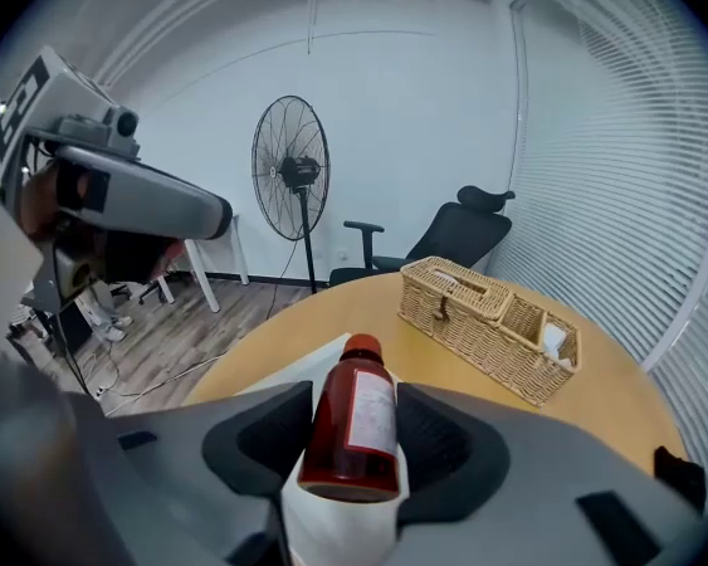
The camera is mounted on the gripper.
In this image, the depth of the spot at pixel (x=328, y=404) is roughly 8 cm.
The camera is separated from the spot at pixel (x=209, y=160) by 131 cm.
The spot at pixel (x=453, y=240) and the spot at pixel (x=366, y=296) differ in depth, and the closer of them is the spot at pixel (x=366, y=296).
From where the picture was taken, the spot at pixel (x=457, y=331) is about 26 cm away.
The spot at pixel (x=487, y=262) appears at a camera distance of 113 cm.
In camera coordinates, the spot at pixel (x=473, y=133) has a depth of 87 cm.
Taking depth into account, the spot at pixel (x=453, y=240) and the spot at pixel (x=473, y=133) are 74 cm apart.
